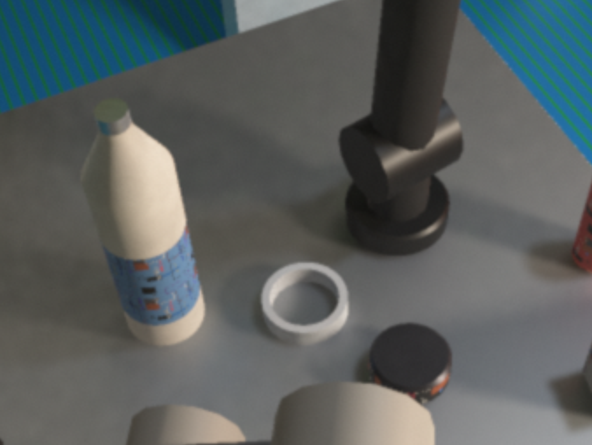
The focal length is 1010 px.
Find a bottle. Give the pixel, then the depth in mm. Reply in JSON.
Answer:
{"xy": [142, 228], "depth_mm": 943}

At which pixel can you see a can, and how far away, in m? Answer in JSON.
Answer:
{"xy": [410, 361], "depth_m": 1.028}

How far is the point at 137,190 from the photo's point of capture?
0.913 metres

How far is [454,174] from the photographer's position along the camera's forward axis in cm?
123.4

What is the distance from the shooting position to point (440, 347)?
3.402 feet

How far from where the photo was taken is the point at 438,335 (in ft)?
3.434

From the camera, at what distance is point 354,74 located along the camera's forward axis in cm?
135.4

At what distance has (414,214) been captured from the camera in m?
1.144

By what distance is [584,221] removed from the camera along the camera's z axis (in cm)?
109.0
